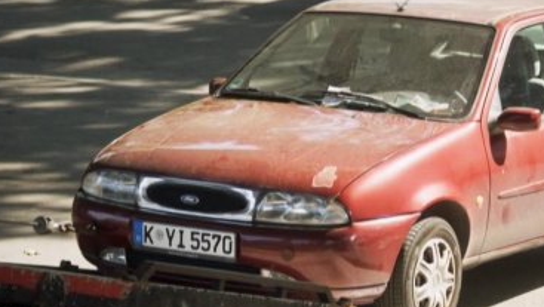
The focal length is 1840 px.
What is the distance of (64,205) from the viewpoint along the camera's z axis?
10765 mm

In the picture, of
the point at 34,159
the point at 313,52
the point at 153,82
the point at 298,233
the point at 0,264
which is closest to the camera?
the point at 0,264

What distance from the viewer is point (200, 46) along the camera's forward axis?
54.7 feet

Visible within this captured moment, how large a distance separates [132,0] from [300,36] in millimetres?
10262

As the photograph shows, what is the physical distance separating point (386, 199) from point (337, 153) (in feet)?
1.05

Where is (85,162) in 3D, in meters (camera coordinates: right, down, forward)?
(-1.20, 0.06, 12.01)

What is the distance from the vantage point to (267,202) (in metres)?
7.66

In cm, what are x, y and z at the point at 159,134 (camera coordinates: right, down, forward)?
(-50, -9, 836)

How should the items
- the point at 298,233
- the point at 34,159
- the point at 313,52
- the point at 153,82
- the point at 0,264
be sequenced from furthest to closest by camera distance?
the point at 153,82 > the point at 34,159 > the point at 313,52 > the point at 298,233 > the point at 0,264

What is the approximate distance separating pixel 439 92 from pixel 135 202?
5.21ft

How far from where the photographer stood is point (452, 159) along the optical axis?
816 centimetres

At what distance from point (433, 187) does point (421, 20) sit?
130 centimetres

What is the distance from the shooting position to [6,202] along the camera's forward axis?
10.9 metres

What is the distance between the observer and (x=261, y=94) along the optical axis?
29.1 feet

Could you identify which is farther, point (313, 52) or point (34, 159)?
point (34, 159)

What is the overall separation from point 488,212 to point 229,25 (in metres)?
9.57

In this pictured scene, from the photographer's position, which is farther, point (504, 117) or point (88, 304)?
point (504, 117)

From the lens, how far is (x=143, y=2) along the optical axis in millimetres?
19210

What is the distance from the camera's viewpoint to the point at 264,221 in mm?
7651

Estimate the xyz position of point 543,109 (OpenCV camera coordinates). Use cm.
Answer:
(132, -22, 892)

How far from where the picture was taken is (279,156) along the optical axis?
7.88 m

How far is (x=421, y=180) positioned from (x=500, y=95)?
926 millimetres

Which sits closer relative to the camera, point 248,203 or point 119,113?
point 248,203
